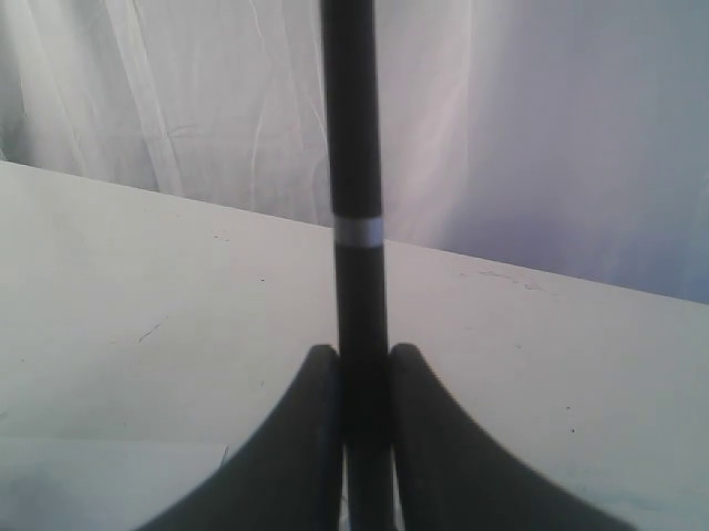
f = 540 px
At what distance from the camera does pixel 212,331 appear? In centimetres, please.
That's 56.7 centimetres.
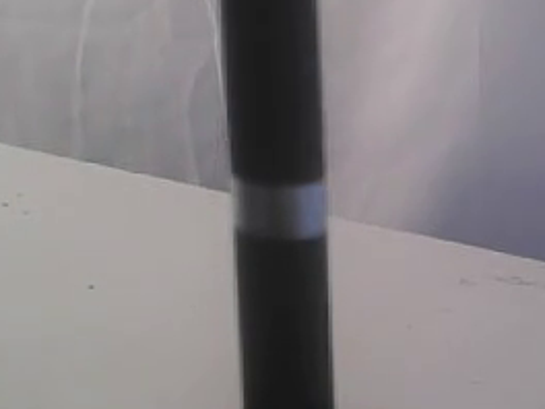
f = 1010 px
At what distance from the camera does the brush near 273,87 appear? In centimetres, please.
That's 9.6 centimetres.
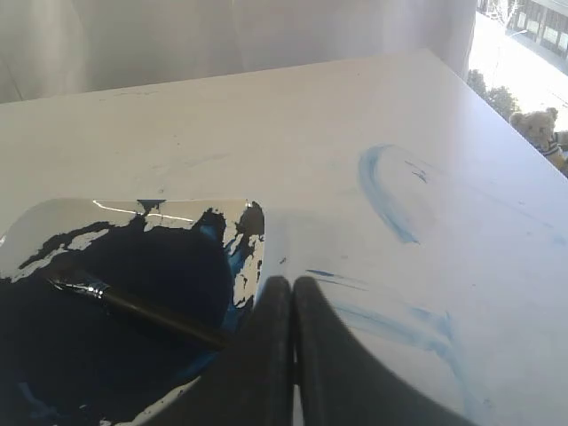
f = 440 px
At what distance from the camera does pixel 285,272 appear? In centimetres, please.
That's 34.0 centimetres.
